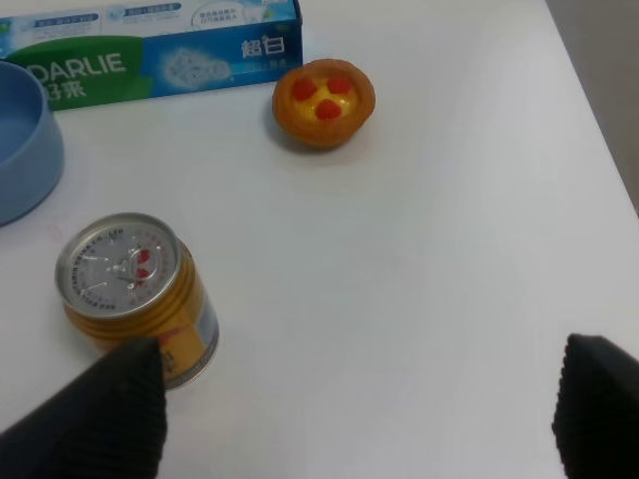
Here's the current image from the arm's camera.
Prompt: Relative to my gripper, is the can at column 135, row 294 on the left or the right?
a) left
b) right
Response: a

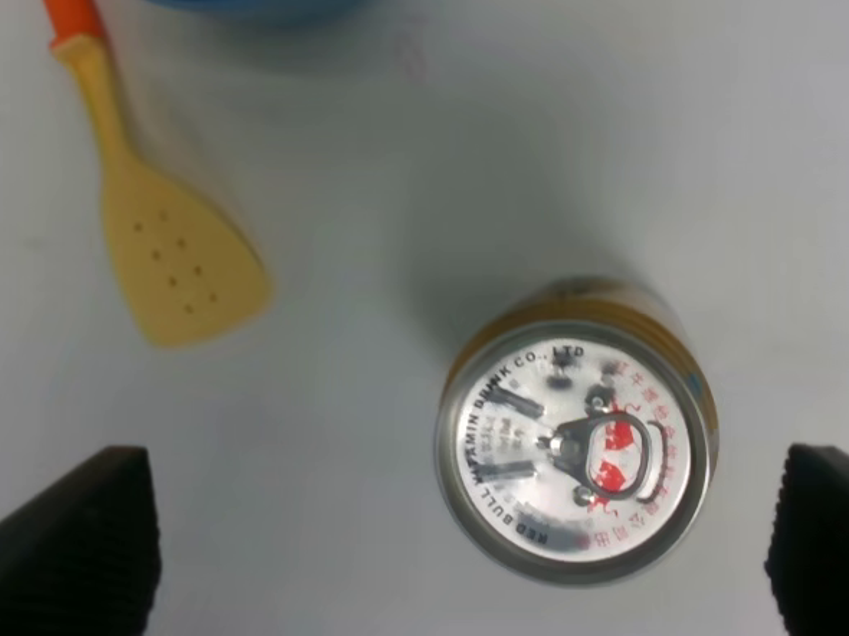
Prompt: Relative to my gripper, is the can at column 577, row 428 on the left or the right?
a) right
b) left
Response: a

